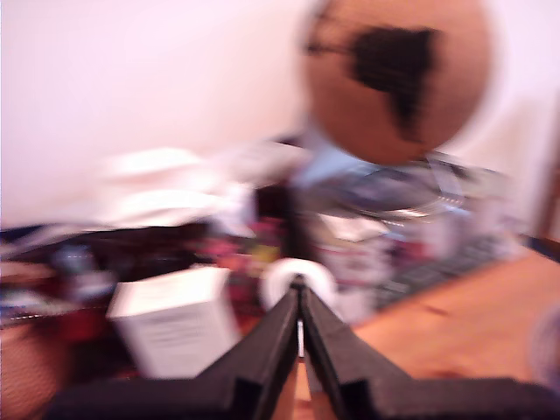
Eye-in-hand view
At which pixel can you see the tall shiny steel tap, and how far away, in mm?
I can't see the tall shiny steel tap here.
